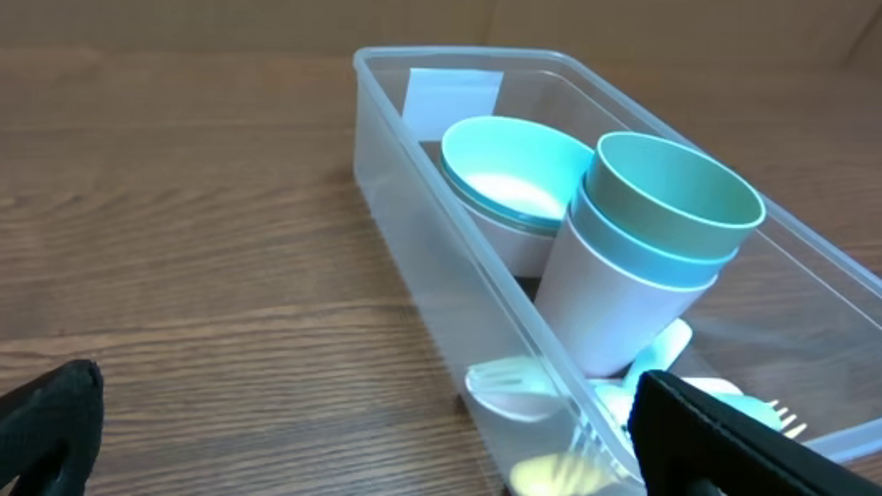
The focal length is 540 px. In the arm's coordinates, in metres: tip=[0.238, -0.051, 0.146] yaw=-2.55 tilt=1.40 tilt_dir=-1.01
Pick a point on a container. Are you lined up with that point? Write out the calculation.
Container: at (796, 320)
Where the gripper would land if lowered straight down: below the image
Gap right in the image ≈ 0.236 m
Gap up in the image ≈ 0.128 m
Image right, in the arm's axes = (cos(yaw), sin(yaw)) = (cos(-2.55), sin(-2.55)) = (-0.830, -0.558)
Image up, in the arm's axes = (-sin(yaw), cos(yaw)) = (0.558, -0.830)
Move = gap right · image right + gap up · image up = 0.236 · (-0.830, -0.558) + 0.128 · (0.558, -0.830) = (-0.124, -0.238) m
Goal = tip + move = (0.238, -0.051) + (-0.124, -0.238) = (0.114, -0.289) m
Length of the move = √((-0.124)² + (-0.238)²) = 0.268 m
Lined up (within 0.02 m)? 0.268 ≥ 0.02, so no
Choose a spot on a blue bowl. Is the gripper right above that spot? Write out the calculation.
Blue bowl: at (663, 268)
Where the gripper would land if lowered straight down: below the image
Gap right in the image ≈ 0.139 m
Gap up in the image ≈ 0.113 m
Image right, in the arm's axes = (cos(yaw), sin(yaw)) = (cos(-2.55), sin(-2.55)) = (-0.830, -0.558)
Image up, in the arm's axes = (-sin(yaw), cos(yaw)) = (0.558, -0.830)
Move = gap right · image right + gap up · image up = 0.139 · (-0.830, -0.558) + 0.113 · (0.558, -0.830) = (-0.052, -0.171) m
Goal = tip + move = (0.238, -0.051) + (-0.052, -0.171) = (0.186, -0.222) m
Length of the move = √((-0.052)² + (-0.171)²) = 0.179 m
Lined up (within 0.02 m)? 0.179 ≥ 0.02, so no
